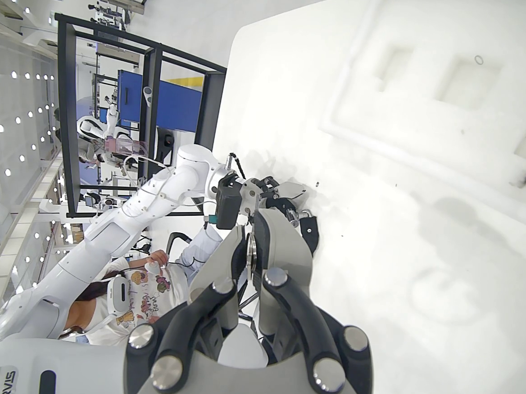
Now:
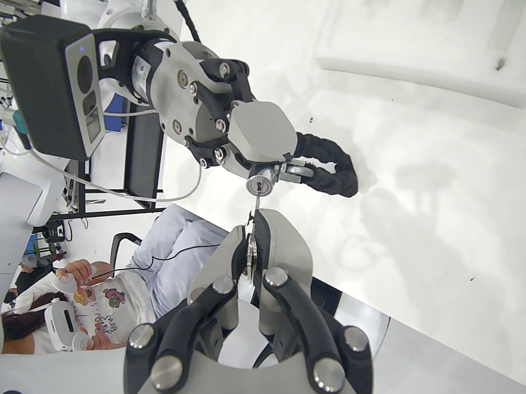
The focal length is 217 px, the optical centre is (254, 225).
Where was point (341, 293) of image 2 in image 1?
hidden
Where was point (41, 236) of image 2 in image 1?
hidden
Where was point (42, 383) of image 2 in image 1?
[69, 360]
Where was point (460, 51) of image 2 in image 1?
[478, 153]
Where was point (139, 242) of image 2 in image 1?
[189, 241]
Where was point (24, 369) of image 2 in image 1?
[62, 347]
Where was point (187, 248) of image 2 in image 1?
hidden
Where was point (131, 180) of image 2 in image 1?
hidden
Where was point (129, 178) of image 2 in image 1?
hidden
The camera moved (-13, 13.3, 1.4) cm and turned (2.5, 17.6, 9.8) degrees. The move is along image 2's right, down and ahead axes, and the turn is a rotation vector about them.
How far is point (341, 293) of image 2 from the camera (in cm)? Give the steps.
Match in image 1: hidden, so can't triangulate
Depth by eye ≈ 68.5 cm
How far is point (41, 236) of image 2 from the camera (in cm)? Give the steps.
Match in image 1: hidden, so can't triangulate
Depth by eye ≈ 336.5 cm
